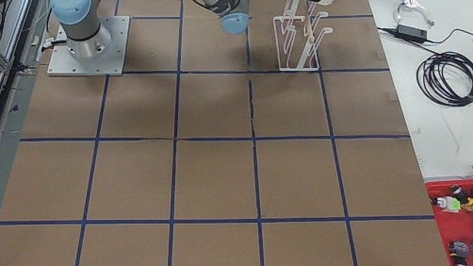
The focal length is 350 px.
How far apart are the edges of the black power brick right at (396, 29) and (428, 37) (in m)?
0.118
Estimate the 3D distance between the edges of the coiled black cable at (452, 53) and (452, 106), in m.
0.213
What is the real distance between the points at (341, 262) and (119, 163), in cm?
66.1
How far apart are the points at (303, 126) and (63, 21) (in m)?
0.800
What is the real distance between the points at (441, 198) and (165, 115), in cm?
85.3
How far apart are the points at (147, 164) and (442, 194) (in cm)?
87.9
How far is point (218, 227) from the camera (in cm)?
93.6
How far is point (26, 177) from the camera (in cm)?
100.5
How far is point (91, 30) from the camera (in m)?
1.107
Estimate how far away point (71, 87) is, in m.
1.154
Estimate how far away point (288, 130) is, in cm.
107.4
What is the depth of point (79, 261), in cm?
89.9
